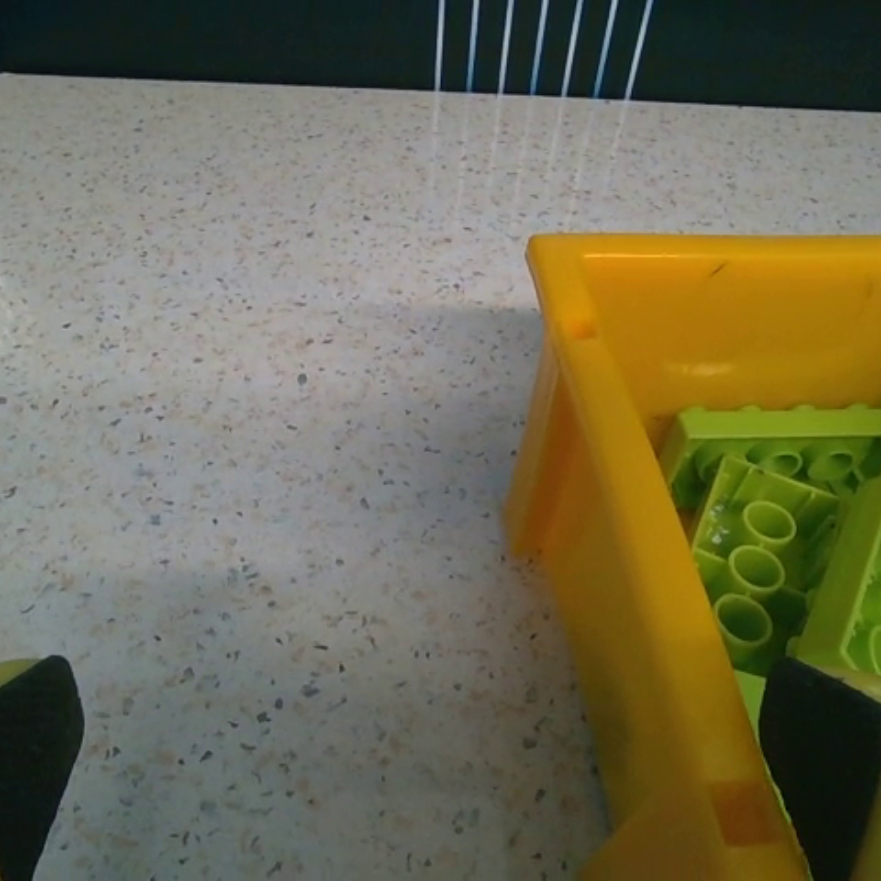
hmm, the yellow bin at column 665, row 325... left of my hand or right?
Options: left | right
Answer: right
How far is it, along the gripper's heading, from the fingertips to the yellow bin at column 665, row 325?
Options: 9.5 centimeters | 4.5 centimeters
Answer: 9.5 centimeters
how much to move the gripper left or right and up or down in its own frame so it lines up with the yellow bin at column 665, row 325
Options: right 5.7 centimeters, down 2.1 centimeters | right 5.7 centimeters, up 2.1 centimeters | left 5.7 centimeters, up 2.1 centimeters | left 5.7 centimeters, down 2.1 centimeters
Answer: right 5.7 centimeters, up 2.1 centimeters
